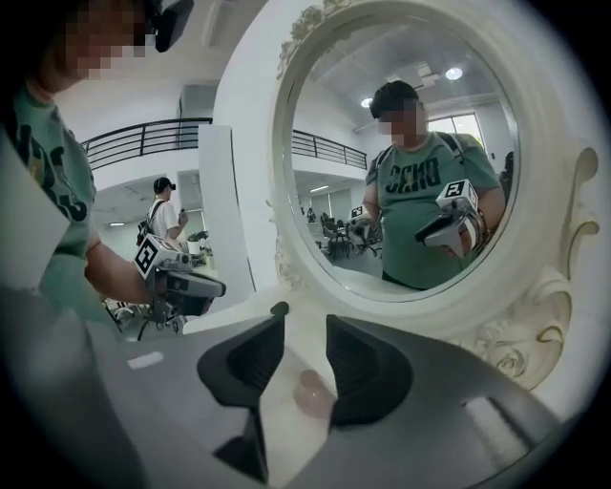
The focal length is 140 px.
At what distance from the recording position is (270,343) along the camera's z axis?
0.270 feet

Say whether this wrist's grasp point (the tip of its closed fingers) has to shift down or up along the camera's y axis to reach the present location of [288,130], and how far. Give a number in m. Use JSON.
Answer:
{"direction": "up", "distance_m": 0.344}

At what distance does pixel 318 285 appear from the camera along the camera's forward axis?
13.45 inches

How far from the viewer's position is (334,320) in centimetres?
9.2

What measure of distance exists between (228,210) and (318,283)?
88.1cm

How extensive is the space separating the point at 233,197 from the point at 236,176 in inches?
5.89

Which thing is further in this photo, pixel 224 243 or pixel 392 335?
pixel 224 243

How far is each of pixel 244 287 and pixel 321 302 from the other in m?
0.90

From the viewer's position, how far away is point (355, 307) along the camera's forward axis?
10.94 inches

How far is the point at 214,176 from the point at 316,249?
0.94m

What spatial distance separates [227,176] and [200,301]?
3.190 ft

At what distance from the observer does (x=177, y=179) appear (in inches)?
88.85

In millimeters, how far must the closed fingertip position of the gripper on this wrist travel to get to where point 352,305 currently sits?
222

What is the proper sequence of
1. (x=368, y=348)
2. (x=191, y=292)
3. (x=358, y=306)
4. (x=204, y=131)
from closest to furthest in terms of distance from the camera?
(x=368, y=348)
(x=191, y=292)
(x=358, y=306)
(x=204, y=131)

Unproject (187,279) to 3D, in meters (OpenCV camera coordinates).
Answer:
(-0.170, 0.054, 0.173)

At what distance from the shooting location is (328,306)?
33.8cm

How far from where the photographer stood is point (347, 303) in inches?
11.42

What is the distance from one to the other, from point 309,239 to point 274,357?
1.046 ft

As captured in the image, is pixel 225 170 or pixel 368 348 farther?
pixel 225 170

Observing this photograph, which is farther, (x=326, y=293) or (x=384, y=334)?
(x=326, y=293)

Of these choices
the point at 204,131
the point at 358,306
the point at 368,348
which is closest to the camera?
the point at 368,348

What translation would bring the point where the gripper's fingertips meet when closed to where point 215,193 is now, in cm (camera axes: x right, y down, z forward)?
(-60.9, -38.8, 76.9)

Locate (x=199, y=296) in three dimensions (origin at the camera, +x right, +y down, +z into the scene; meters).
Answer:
(-0.159, 0.082, 0.181)

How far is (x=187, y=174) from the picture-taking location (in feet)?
7.96

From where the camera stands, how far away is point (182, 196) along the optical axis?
2.60 metres

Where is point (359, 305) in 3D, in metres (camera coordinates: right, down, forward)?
(0.113, 0.130, 0.275)

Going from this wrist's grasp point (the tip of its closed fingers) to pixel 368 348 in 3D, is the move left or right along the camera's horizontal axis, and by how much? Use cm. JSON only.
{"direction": "right", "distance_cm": 3.8}
